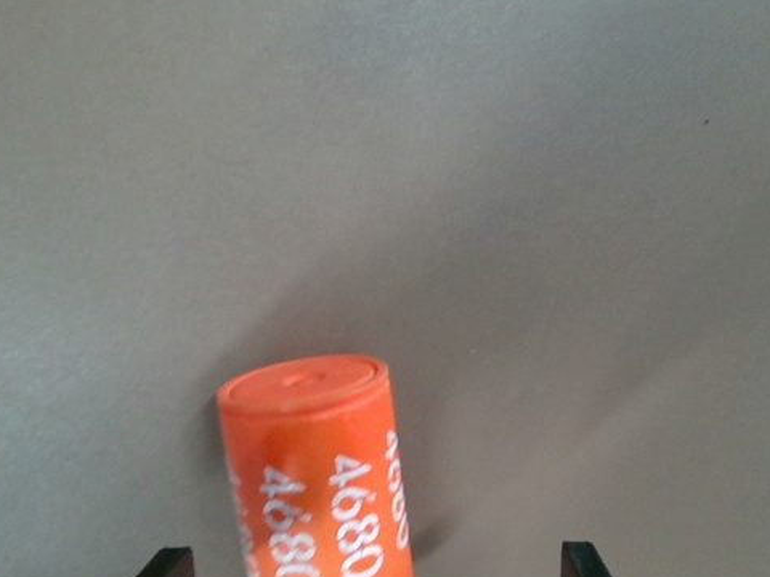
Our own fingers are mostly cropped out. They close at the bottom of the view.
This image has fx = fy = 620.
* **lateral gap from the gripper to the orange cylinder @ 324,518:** 0.5 in to the left
